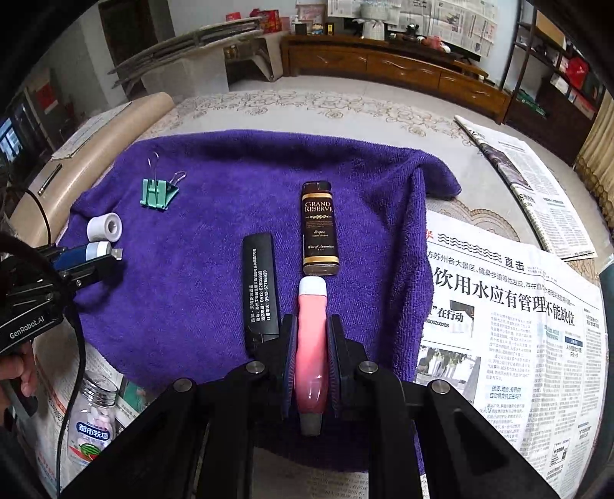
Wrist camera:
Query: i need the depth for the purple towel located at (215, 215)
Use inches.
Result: About 7.1 in.
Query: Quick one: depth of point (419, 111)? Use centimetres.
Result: About 28.9 cm.
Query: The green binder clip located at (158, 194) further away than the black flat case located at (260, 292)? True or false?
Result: True.
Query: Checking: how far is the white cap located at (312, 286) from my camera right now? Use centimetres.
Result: About 13.4 cm.
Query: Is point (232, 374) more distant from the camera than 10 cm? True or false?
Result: False.
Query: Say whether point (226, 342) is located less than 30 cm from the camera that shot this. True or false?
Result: True.
